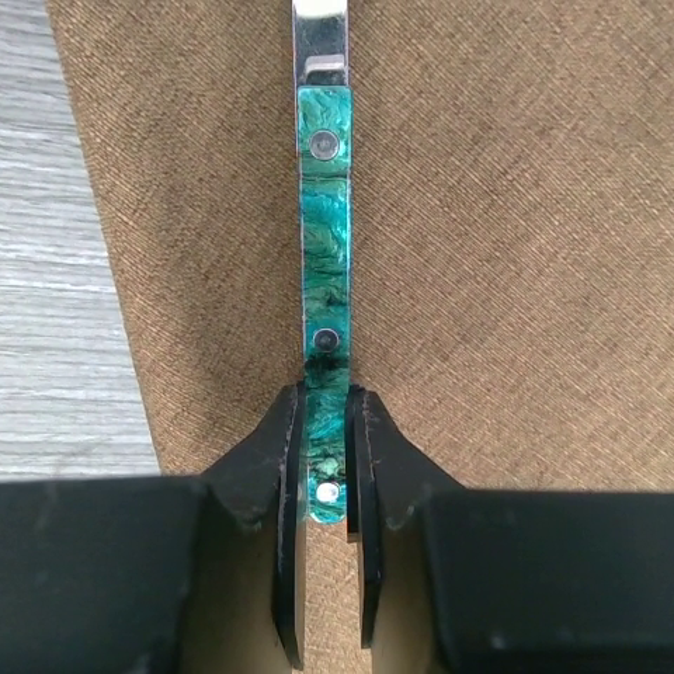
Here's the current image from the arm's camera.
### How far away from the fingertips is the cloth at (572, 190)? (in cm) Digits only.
8.6

